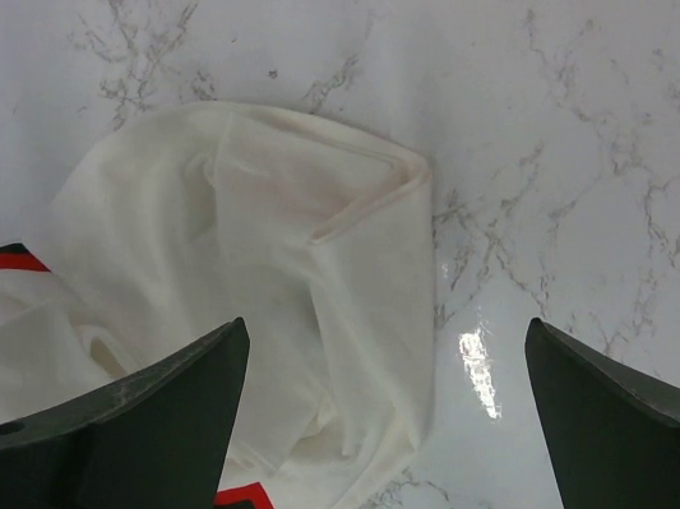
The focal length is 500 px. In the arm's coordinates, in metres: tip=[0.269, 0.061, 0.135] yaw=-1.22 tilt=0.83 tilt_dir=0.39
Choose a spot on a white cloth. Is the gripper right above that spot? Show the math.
White cloth: pixel (212, 213)
Spot straight below the gripper: (397, 294)
Error right in the picture ≈ -0.102 m
Error up in the picture ≈ 0.045 m
Picture right, in the arm's axes = (cos(yaw), sin(yaw)) = (cos(-1.22), sin(-1.22)) = (0.344, -0.939)
Picture up, in the arm's axes = (-sin(yaw), cos(yaw)) = (0.939, 0.344)
Move = error right × picture right + error up × picture up = -0.102 × (0.344, -0.939) + 0.045 × (0.939, 0.344) = (0.007, 0.111) m
Target = tip + move = (0.269, 0.061) + (0.007, 0.111) = (0.276, 0.172) m
Length of the move = √(0.007² + 0.111²) = 0.111 m
Lined up (within 0.02 m)? 0.111 ≥ 0.02, so no
